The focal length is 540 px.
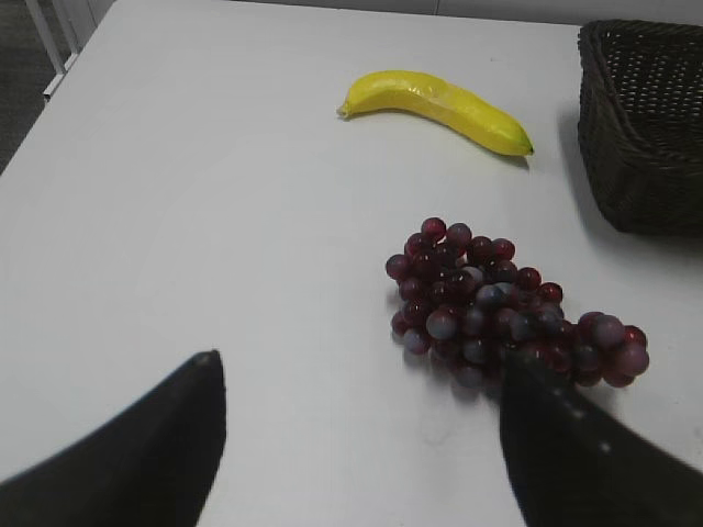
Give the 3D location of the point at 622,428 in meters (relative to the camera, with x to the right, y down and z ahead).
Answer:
(0.043, 0.029, 0.087)

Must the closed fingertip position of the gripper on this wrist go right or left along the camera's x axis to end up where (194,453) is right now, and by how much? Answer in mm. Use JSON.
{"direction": "left", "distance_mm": 32}

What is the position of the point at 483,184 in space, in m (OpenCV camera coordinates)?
(0.115, -0.057, 0.482)

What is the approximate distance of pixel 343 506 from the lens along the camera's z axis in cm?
31.3

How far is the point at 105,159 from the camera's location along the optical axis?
0.493 meters

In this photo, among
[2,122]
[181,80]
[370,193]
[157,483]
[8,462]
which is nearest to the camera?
[157,483]

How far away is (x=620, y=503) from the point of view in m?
0.071

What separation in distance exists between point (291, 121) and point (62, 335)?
0.919 feet

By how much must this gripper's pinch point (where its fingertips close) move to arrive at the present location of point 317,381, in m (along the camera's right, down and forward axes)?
(-0.027, 0.057, 0.241)

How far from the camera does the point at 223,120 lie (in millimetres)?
532

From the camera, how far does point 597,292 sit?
0.411 m

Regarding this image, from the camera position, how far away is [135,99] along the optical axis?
1.803 feet

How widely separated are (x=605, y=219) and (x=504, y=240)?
0.401 ft

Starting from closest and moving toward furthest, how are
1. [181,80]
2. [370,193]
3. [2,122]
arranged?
[370,193], [181,80], [2,122]

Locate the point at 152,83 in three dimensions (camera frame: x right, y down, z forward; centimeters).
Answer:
(-21.1, -17.2, 56.6)

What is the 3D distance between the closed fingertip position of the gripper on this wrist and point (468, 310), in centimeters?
22.3

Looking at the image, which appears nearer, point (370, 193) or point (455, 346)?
point (455, 346)

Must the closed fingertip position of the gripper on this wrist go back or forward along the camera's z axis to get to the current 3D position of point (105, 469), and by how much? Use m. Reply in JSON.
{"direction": "back", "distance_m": 0.046}

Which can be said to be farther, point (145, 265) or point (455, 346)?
point (145, 265)

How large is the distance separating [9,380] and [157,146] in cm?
23.8

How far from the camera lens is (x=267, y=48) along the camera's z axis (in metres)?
0.612

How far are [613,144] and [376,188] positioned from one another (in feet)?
0.621

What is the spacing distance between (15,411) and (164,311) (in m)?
0.107

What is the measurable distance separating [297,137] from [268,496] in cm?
32.2

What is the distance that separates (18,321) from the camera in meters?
0.386

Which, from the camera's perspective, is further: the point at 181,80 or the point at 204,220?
the point at 181,80

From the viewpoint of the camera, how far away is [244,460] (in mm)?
328
